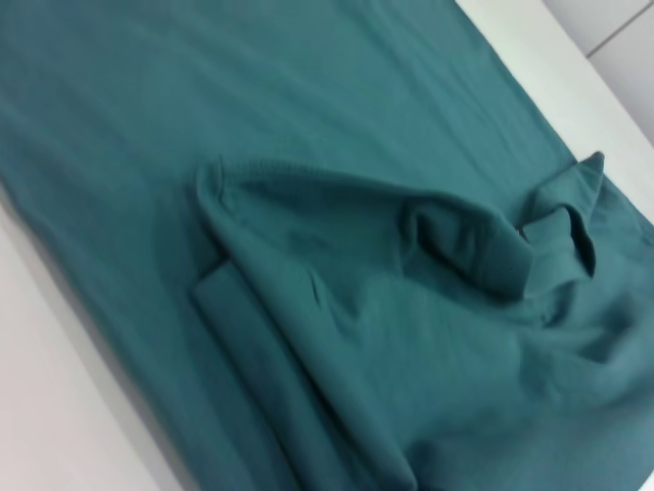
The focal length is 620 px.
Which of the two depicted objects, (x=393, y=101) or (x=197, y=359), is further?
(x=393, y=101)

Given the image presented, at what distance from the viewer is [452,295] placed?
0.355 meters

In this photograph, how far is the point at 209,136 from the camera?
298 mm

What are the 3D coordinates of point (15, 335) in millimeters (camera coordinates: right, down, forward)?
(-96, 27, 199)

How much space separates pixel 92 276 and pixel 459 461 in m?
0.176

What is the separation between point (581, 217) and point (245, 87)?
31.8 cm

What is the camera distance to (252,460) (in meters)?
0.219

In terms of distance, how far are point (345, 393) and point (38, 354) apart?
11.4 cm

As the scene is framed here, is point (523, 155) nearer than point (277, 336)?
No

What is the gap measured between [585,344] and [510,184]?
13.1cm

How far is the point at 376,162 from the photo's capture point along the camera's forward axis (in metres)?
0.379

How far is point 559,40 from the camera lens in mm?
846

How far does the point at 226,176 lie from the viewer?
0.929 ft

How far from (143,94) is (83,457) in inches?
6.45

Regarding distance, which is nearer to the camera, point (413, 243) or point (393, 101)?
point (413, 243)

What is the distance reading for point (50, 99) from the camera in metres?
0.252

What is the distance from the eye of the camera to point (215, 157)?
291 millimetres

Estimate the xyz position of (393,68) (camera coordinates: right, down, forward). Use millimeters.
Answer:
(54, -133, 458)

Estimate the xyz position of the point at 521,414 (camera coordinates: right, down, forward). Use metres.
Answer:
(0.107, 0.088, 0.334)

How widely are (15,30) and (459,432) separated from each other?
0.862 feet

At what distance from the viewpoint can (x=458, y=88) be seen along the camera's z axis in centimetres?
51.2

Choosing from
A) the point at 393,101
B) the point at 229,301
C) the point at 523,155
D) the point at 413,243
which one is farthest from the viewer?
the point at 523,155

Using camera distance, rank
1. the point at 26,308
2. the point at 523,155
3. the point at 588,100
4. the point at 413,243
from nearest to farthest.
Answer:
the point at 26,308 → the point at 413,243 → the point at 523,155 → the point at 588,100
